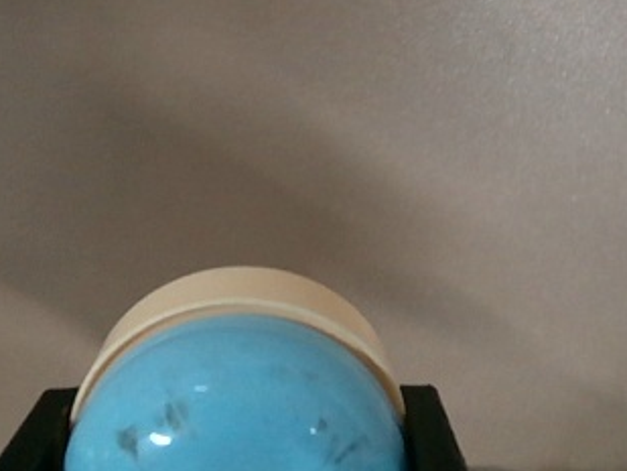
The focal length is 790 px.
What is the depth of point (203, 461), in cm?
11.3
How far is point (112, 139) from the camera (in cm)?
19.4
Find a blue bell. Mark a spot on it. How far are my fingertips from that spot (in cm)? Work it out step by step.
Where the fingertips would meet: at (239, 419), depth ≈ 16.4 cm
Blue bell: at (238, 455), depth ≈ 11.3 cm
Forward = object depth − fingertip depth = 11.3 − 16.4 = -5.1 cm
Right of the fingertips ≈ 0.3 cm
Down from the fingertips ≈ -1.3 cm
Distance = √(forward² + right² + down²) = √((-5.1)² + 0.3² + (-1.3)²) = 5.3 cm
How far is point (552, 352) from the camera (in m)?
0.201
